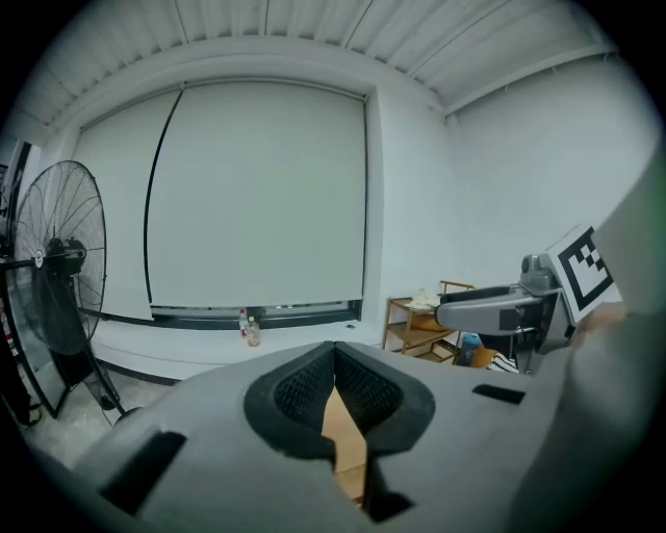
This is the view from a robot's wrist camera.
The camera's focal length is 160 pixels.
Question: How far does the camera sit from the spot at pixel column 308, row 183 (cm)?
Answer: About 109.5 centimetres from the camera.

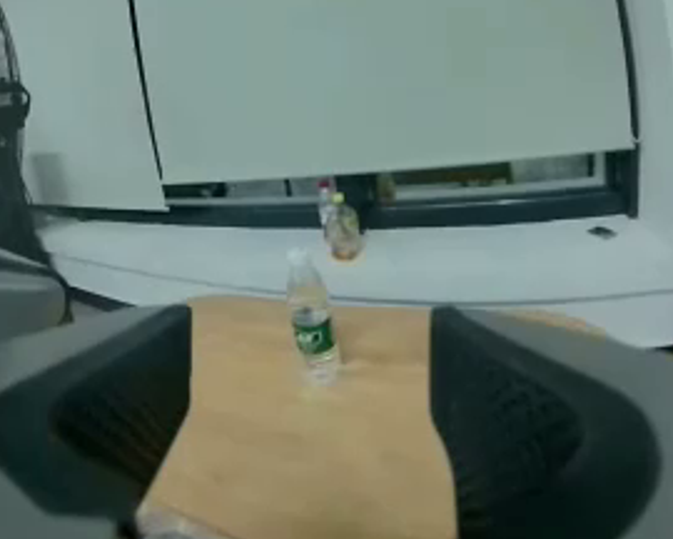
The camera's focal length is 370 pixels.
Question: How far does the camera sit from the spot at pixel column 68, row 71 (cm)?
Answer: About 151.8 centimetres from the camera.

